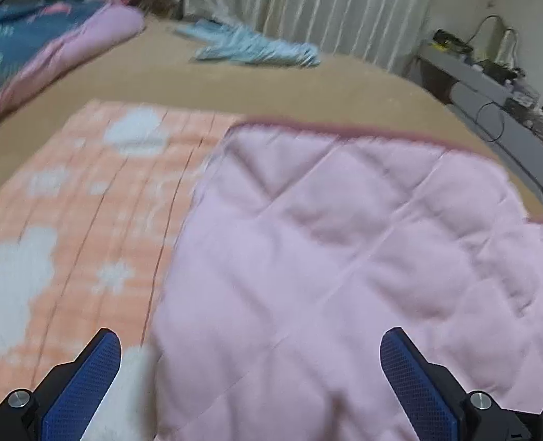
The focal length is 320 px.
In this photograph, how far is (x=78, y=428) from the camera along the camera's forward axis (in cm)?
6.2

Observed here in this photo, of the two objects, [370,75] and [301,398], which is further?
[370,75]

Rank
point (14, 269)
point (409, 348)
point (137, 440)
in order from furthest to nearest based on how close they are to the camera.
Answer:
point (14, 269) → point (137, 440) → point (409, 348)

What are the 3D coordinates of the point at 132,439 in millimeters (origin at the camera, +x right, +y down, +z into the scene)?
(-87, 139, 155)

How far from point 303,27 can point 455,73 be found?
3.996 feet

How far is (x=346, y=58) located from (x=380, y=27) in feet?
4.002

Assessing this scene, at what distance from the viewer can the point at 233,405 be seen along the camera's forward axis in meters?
0.122

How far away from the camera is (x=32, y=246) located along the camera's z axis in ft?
0.823

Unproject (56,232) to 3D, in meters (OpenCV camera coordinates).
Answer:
(-0.216, 0.008, 0.272)

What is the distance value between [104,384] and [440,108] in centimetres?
145.1

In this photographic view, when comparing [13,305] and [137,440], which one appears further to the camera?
[13,305]

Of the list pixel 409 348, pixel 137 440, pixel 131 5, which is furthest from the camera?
pixel 131 5

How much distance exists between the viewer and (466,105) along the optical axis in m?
1.783

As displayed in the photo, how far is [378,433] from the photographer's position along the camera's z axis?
114 millimetres

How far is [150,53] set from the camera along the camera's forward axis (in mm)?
810

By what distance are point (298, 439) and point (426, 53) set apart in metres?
2.950

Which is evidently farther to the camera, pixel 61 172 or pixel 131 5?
pixel 131 5

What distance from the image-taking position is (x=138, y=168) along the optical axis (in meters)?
0.374

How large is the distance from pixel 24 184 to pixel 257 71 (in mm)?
682

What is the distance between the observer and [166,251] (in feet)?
0.957

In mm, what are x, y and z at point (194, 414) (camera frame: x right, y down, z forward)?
(-33, 86, 120)

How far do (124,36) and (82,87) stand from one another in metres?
0.503

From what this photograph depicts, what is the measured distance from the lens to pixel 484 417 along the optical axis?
53 mm
